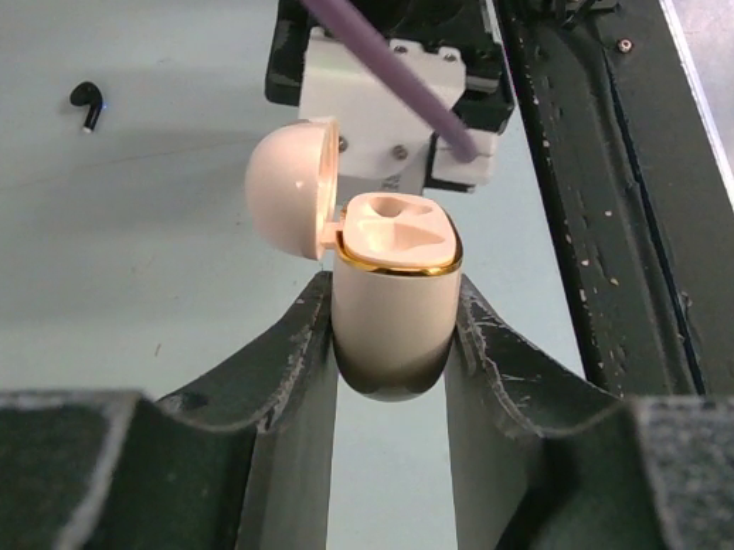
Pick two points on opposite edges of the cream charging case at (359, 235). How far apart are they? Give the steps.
Real size ≈ 4.9 cm
Opposite edges: (293, 125), (440, 370)
Size in the image = √((440 - 293)² + (370 - 125)²) = 286 px
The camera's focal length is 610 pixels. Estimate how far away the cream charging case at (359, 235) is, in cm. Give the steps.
Depth = focal length · real size / size in the image = 610 · 4.9 / 286 = 10.5 cm
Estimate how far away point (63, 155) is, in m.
0.369
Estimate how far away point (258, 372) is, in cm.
8.7
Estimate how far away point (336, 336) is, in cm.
10.9
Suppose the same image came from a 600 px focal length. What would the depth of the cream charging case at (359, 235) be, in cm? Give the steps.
Depth = focal length · real size / size in the image = 600 · 4.9 / 286 = 10.3 cm
